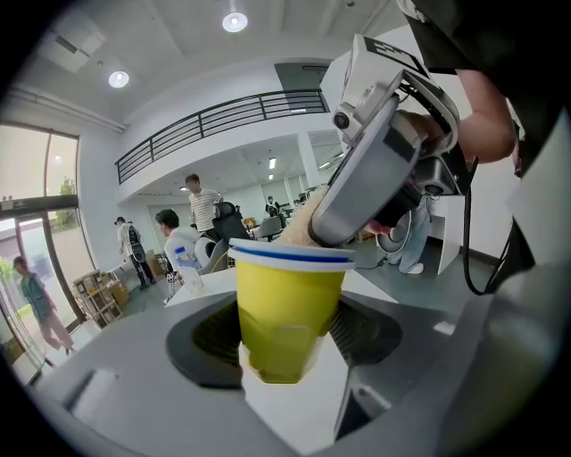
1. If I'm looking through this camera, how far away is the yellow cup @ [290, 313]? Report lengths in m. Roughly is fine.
about 0.06 meters
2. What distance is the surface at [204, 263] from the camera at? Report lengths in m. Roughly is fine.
about 1.05 meters
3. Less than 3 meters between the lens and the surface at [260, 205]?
no
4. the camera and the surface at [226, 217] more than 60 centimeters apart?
yes
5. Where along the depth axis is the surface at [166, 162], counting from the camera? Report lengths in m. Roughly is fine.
about 2.41 meters
